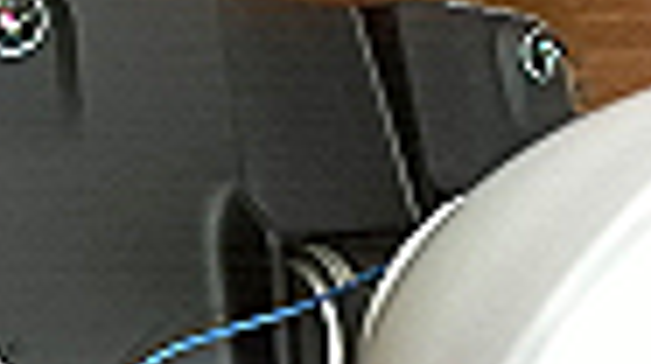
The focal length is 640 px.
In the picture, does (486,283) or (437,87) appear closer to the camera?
(486,283)

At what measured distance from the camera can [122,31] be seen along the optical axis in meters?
0.479

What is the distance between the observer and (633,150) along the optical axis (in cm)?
14.0

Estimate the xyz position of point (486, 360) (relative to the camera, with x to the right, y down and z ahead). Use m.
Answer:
(0.032, 0.036, 0.132)

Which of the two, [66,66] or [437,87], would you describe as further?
[437,87]

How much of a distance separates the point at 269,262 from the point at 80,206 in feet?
0.457

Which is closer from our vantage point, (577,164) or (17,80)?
(577,164)

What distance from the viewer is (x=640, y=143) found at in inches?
5.56

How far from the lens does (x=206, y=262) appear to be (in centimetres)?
45.9

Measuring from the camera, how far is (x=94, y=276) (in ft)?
1.379

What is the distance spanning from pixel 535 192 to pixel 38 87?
0.389 m

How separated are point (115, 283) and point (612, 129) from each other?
353 mm

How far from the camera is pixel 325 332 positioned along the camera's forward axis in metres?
0.416

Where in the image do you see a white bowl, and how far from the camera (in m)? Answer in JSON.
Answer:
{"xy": [633, 304], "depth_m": 0.138}

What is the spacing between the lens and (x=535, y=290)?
0.132 meters

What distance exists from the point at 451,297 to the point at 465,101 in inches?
20.88

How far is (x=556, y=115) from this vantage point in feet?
2.356

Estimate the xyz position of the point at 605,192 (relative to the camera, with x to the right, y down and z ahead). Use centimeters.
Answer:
(5.5, 0.2, 13.5)
